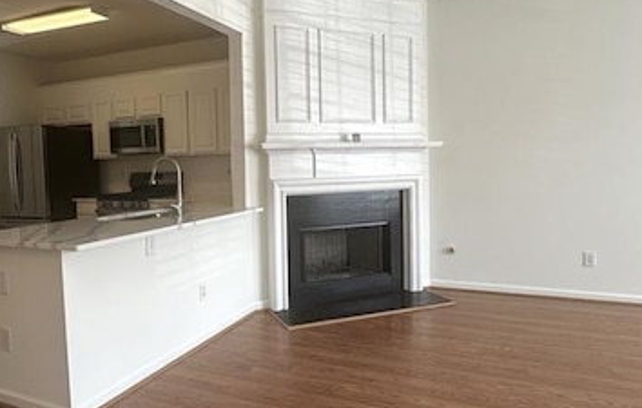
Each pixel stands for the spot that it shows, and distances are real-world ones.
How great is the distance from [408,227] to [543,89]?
1.66m

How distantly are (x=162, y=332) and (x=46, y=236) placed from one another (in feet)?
3.20

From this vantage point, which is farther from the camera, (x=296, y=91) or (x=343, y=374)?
(x=296, y=91)

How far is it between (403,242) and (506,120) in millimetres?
1431

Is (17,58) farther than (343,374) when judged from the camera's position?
Yes

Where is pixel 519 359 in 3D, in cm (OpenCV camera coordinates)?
(123, 98, 355)

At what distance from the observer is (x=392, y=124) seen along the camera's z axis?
5269mm

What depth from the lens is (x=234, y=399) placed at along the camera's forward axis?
289 cm

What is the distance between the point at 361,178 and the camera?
5099mm

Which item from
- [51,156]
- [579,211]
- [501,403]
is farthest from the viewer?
[51,156]

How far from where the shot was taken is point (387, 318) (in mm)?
4530

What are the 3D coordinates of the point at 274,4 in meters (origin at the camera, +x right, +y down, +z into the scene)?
(-0.39, -1.60, 4.73)

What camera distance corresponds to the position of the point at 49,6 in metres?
4.80

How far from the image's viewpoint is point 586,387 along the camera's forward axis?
3098 millimetres

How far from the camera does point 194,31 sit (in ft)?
18.8

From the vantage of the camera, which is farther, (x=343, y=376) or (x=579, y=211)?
(x=579, y=211)

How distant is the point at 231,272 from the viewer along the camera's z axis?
4.37 meters

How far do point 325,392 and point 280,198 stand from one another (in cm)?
209

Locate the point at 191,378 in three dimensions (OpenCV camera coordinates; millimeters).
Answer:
(-768, 1028, 3201)

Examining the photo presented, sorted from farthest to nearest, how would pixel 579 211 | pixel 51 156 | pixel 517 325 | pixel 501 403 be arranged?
pixel 51 156
pixel 579 211
pixel 517 325
pixel 501 403

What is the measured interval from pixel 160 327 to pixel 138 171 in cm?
334

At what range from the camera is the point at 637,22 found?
4922 mm

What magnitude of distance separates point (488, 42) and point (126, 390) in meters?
4.30
